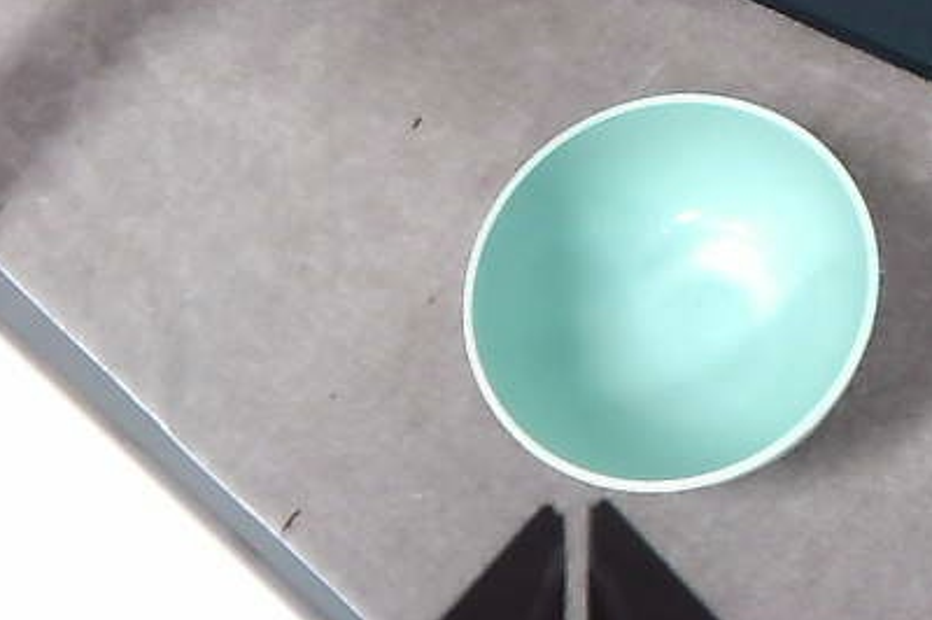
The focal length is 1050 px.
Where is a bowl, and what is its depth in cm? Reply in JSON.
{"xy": [674, 276], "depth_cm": 35.1}
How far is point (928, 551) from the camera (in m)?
0.300
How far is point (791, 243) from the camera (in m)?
0.336
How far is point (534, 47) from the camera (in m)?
0.411
